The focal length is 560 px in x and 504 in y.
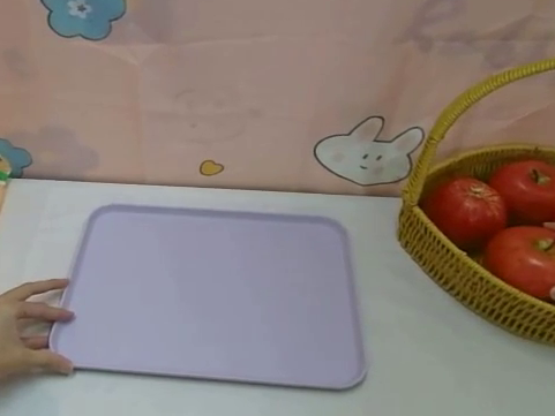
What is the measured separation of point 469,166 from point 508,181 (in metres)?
0.049

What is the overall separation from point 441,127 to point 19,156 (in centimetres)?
50.1

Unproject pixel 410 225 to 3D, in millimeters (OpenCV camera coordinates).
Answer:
(139, 18, 632)

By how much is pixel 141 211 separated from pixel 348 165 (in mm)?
260

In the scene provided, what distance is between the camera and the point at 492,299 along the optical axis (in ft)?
1.924

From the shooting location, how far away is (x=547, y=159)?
702 mm

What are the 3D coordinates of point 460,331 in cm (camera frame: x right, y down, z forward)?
(17.9, 13.4, 61.4)

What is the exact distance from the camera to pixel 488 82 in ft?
1.630

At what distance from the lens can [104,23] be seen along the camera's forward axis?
0.527 meters

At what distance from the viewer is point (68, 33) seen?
0.534 m

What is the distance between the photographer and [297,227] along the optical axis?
66.9cm

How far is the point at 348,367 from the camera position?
0.565m

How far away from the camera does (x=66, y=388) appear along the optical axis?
1.706 feet

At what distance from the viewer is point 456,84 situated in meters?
0.626

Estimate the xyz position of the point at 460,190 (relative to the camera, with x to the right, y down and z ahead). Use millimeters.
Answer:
(193, -23, 635)
